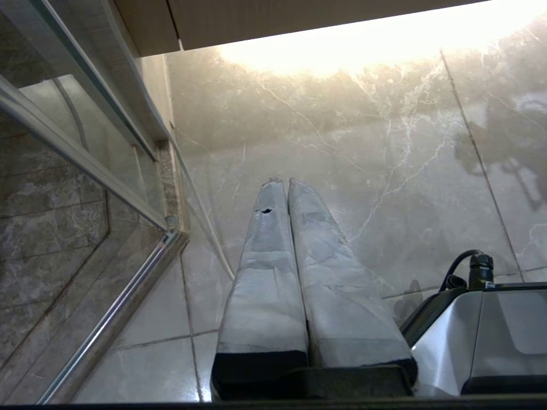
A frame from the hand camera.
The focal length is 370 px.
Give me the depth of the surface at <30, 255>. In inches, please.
Approximately 23.2 inches.
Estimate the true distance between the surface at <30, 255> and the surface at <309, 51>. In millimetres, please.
They're about 648 millimetres apart.
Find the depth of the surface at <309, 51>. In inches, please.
That's 30.3 inches.
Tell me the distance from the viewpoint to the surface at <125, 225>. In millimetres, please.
Roughly 617 millimetres from the viewpoint.
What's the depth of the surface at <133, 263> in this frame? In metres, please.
Its depth is about 0.584 metres.
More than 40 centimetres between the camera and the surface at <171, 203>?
Yes.
